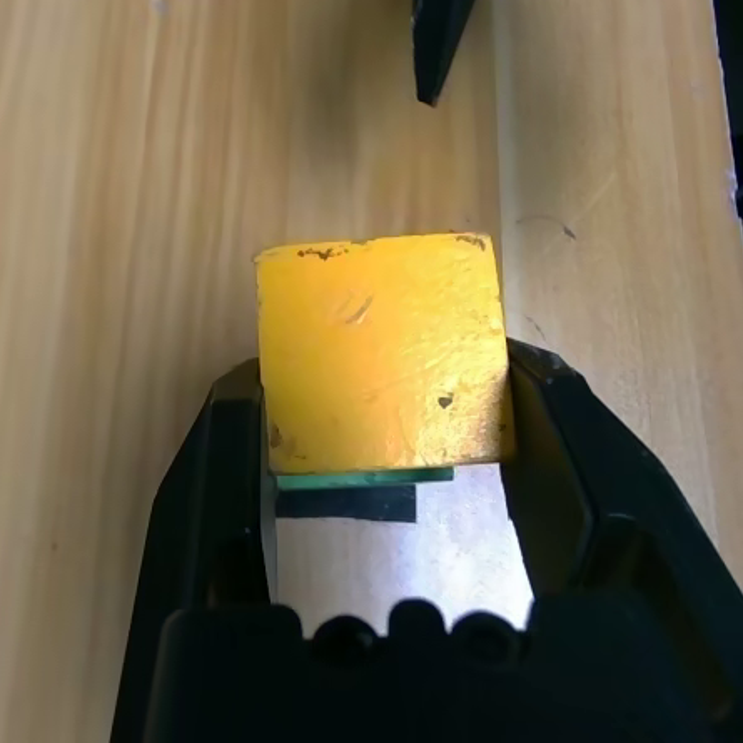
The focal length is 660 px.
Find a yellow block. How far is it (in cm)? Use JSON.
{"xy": [383, 343], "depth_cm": 11.0}
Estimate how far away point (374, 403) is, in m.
0.11
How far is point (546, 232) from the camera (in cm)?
24.8
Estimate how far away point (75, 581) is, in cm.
22.0
